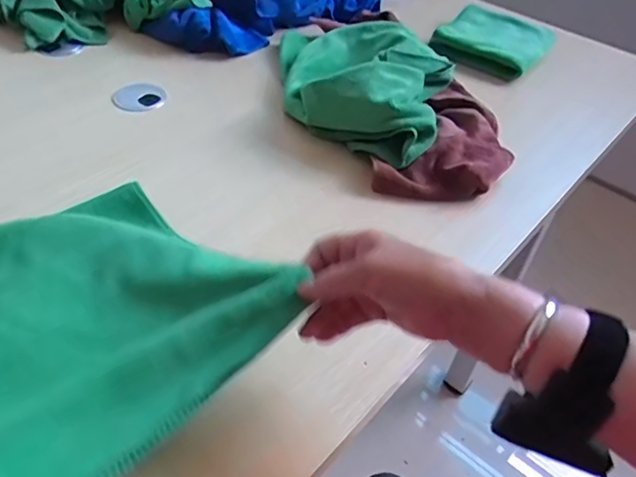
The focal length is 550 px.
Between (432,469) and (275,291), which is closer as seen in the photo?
(275,291)

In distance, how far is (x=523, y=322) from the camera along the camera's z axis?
0.33 m

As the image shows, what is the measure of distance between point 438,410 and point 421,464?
0.13m

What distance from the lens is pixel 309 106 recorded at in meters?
0.68

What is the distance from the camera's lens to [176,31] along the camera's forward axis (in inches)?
32.64

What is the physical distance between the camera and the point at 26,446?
33.3cm

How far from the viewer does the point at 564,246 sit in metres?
1.76

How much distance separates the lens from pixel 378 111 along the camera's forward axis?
628 mm

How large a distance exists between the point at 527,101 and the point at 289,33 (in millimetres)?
651

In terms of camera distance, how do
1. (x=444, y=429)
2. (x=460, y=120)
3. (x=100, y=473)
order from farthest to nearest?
1. (x=444, y=429)
2. (x=460, y=120)
3. (x=100, y=473)

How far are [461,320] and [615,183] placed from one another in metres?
2.09

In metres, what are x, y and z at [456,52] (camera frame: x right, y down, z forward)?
(0.225, -0.303, 0.898)

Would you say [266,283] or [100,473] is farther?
[266,283]

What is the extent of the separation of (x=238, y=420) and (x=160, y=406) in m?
0.11

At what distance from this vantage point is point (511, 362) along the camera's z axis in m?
0.34

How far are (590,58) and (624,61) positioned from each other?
0.06 m

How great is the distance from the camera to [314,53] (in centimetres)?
80.8

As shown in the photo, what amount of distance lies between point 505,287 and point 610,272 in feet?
5.37

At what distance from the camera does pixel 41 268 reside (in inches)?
18.04

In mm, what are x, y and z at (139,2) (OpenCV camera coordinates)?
(-275, -364, 849)

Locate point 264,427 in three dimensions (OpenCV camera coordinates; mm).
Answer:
(-43, 152, 444)

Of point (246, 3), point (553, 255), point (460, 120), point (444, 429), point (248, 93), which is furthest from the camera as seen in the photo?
point (553, 255)

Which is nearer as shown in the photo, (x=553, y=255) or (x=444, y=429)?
(x=444, y=429)
